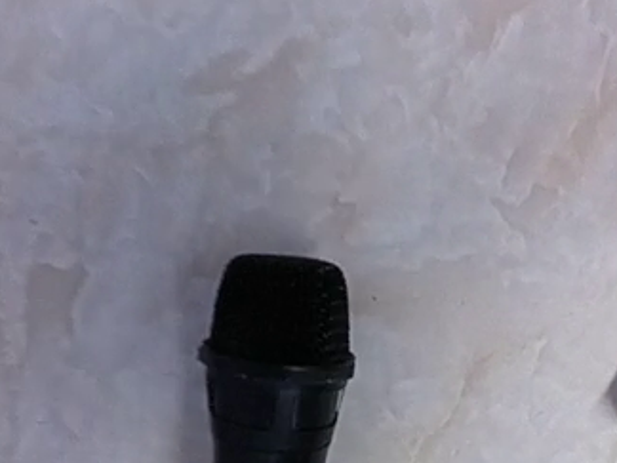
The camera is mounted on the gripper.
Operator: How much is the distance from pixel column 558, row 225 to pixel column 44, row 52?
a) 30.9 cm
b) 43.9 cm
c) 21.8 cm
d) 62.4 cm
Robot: c
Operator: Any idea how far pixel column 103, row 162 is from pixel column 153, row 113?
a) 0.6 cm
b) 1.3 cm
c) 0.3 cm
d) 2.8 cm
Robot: d
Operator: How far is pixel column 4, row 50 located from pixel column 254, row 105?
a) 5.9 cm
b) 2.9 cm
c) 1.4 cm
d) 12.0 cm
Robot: d
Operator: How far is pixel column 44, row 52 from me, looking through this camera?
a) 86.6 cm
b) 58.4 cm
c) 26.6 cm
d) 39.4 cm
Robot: c
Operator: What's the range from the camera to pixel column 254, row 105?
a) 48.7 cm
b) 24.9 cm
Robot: b
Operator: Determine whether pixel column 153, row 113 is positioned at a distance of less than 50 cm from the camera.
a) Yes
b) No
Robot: a
